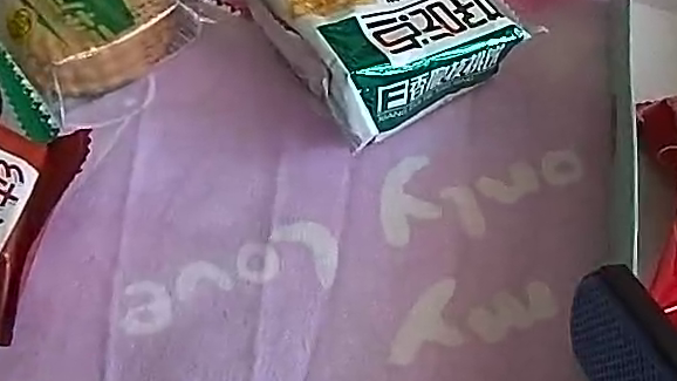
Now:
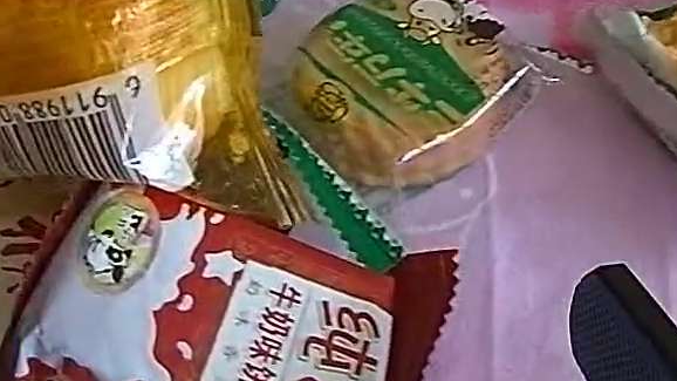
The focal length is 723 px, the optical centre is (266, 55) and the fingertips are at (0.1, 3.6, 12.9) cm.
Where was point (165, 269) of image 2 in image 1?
out of view
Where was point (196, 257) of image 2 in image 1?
out of view
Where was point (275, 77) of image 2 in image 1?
out of view
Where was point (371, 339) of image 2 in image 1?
[16, 183]
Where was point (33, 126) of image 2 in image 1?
out of view
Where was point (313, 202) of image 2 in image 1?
[2, 92]
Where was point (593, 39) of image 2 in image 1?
out of view
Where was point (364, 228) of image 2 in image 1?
[35, 114]
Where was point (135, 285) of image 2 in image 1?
out of view
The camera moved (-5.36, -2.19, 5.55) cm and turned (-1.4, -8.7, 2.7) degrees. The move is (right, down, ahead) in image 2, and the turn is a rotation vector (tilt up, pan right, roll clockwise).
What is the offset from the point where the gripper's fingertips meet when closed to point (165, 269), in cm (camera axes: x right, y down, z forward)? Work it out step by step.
In image 1: out of view, so can't triangulate
Depth by eye ≈ 12.3 cm
Right of the camera ≈ -1.8 cm
Down from the camera ≈ 3.8 cm
From the fingertips = (right, down, depth) − fingertips = (-1.8, 3.8, 12.3) − (0.1, 3.6, 12.9) = (-1.9, 0.2, -0.6) cm
Is that point where the fingertips would close? yes
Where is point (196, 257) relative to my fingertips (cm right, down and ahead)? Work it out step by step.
In image 1: out of view, so can't triangulate
Depth by eye ≈ 12.6 cm
Right of the camera = (x − centre x) × depth ÷ focal length = (196 − 266) × 12.6 ÷ 723 = -1.2 cm
Down from the camera = (y − centre y) × depth ÷ focal length = (257 − 55) × 12.6 ÷ 723 = 3.5 cm
From the fingertips = (right, down, depth) − fingertips = (-1.2, 3.5, 12.6) − (0.1, 3.6, 12.9) = (-1.3, -0.1, -0.3) cm
Is that point where the fingertips would close? yes
